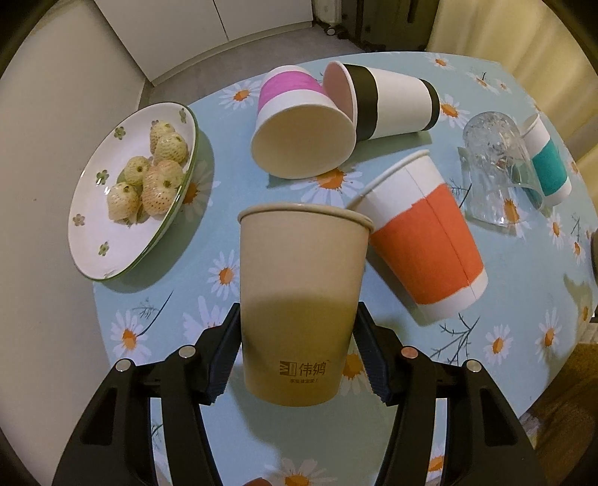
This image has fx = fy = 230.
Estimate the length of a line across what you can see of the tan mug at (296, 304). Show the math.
True size ≈ 5.1 cm
Opposite edges: (241, 304), (357, 304)
Size in pixels = 357 - 241 = 116 px
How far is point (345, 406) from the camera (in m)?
0.146
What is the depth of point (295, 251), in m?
0.086
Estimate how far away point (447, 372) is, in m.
0.067
